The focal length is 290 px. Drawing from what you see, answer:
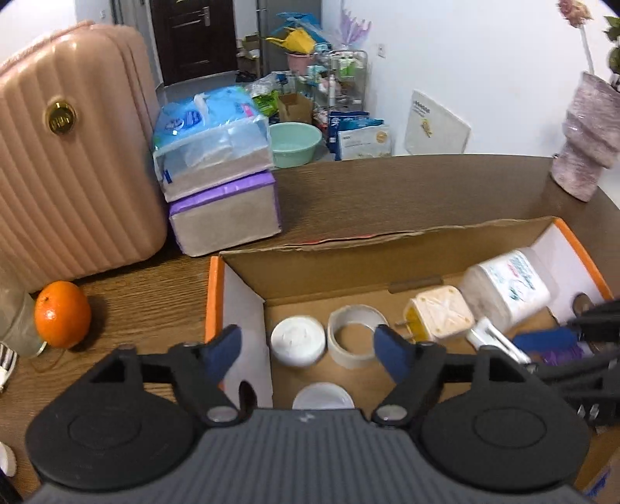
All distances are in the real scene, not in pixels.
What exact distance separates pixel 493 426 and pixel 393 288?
199mm

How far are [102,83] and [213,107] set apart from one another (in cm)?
10.6

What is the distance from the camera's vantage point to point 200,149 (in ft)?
0.70

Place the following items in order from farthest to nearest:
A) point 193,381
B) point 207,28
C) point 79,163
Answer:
point 207,28 → point 79,163 → point 193,381

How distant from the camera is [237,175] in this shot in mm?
238

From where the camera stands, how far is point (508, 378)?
74 mm

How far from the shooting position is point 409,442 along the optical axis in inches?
1.92

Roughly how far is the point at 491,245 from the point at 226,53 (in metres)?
4.36

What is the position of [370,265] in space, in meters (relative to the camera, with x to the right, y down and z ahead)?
(0.047, 0.005, 0.221)

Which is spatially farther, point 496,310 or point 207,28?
point 207,28

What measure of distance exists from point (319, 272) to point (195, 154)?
139 millimetres

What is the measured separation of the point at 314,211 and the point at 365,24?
1.74m

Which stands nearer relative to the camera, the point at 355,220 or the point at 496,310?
the point at 496,310

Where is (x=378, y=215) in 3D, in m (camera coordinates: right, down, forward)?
(0.077, -0.049, 0.315)

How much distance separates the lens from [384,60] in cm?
129.1

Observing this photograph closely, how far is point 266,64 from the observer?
2257 mm

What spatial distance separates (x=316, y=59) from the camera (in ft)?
5.39

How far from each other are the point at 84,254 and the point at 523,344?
0.41 m

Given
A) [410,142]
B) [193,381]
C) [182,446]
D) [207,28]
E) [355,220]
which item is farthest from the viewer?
[207,28]

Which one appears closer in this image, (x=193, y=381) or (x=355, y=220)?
(x=193, y=381)

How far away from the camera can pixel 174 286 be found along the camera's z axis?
25.5cm

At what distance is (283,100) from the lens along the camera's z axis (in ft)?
6.48

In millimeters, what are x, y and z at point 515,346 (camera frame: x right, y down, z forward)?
(165, 70, 181)
